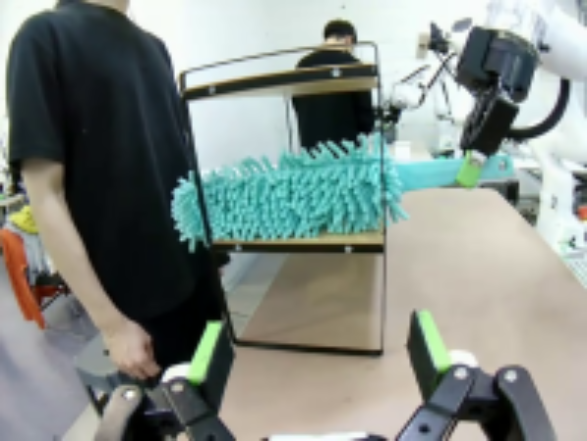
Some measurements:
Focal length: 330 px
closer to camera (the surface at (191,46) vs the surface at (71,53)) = The surface at (71,53).
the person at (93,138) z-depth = 16.5 in.
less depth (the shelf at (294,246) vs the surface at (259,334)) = The shelf at (294,246).
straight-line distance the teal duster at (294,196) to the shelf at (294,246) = 2.3 in.
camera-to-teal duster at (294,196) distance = 13.2 in.
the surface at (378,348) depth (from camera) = 16.3 in.
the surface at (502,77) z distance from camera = 10.0 in.
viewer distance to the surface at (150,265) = 20.9 in.
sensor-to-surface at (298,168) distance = 13.5 in.
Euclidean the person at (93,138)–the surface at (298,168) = 13.0 in.
